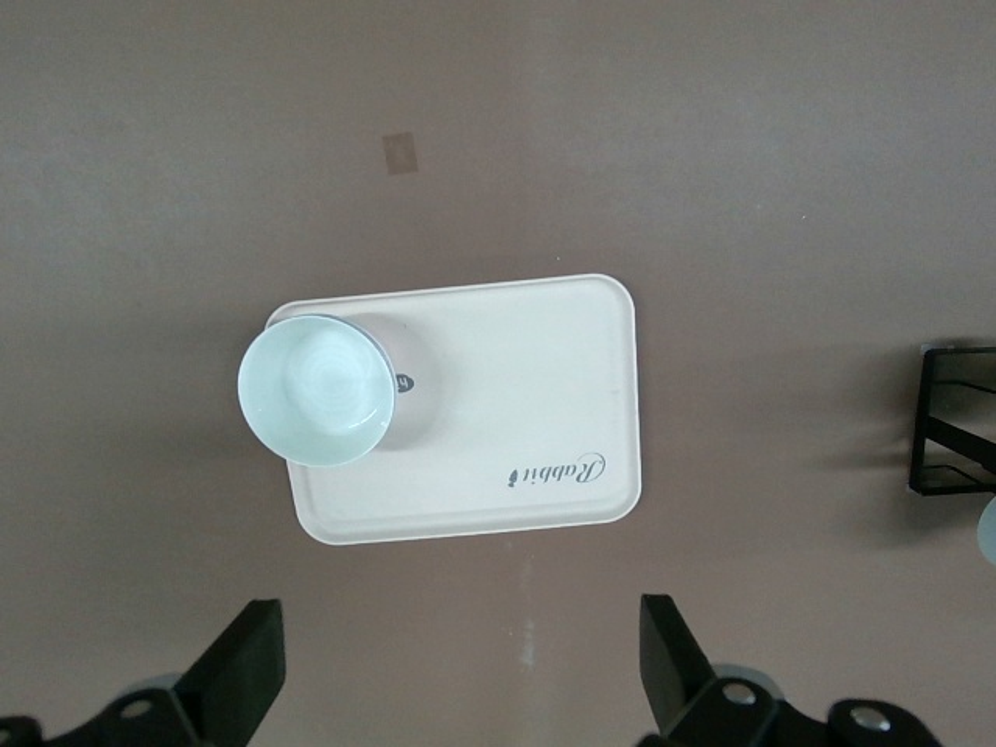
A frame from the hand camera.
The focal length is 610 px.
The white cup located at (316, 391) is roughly 12 cm across.
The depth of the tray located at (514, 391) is 52 cm.
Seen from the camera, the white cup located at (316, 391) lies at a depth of 50 cm.
